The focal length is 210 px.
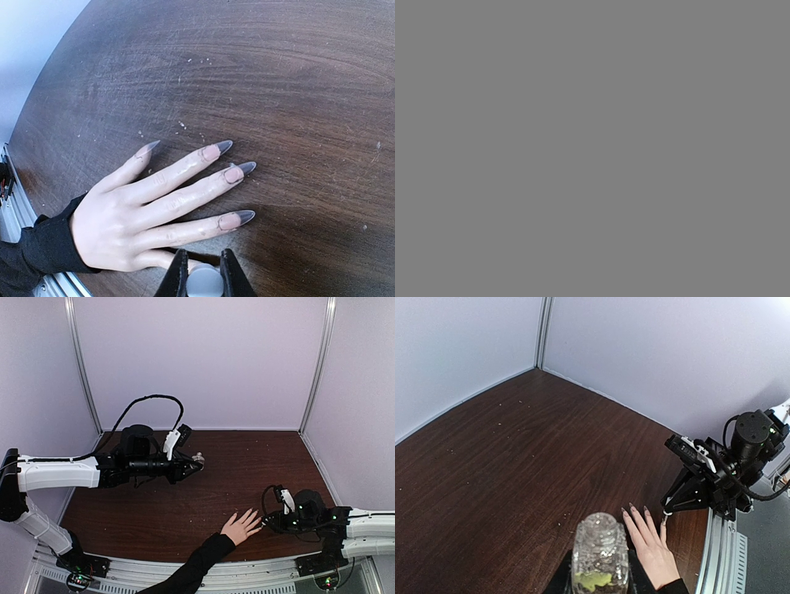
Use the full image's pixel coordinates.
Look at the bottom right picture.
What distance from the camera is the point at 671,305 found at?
0.470m

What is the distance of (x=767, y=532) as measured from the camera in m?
0.407

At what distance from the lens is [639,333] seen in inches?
22.13

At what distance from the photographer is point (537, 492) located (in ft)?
1.205

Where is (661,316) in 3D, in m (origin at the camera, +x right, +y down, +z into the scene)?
(0.185, -0.396, 0.504)

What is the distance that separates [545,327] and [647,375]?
41.7 cm

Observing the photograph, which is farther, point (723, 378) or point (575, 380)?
point (575, 380)

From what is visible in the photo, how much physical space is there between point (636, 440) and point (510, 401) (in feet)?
1.218

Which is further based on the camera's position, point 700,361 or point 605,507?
point 700,361

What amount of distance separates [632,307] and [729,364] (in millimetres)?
333

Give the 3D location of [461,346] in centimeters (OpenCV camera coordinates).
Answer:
(-36.4, -27.9, 42.4)

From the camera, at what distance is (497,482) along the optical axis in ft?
1.179

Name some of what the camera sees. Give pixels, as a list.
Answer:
- small clear glass bottle [600,538]

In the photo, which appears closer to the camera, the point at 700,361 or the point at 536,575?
the point at 536,575

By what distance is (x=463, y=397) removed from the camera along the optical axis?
51.3 cm

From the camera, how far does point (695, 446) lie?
29.9 centimetres

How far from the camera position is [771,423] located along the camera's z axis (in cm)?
24.7

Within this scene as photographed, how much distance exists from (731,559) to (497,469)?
1.727 ft
